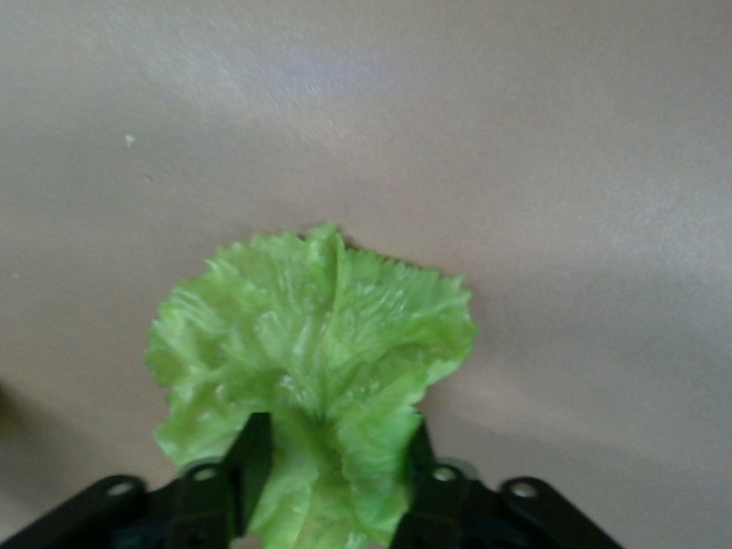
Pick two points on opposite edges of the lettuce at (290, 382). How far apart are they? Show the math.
True span ~ 9.1 cm
Endpoints: (152, 326), (412, 432)
Span in the image = sqrt((412 - 152)**2 + (432 - 326)**2) = 281 px
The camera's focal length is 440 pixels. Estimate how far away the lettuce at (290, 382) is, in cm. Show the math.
Depth = focal length * true span / span in the image = 440 * 9.1 / 281 = 14.2 cm
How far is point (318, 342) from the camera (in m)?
0.14
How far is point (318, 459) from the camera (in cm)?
13.8
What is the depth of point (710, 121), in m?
0.14
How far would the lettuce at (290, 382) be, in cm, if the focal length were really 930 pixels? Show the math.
Depth = focal length * true span / span in the image = 930 * 9.1 / 281 = 30.1 cm
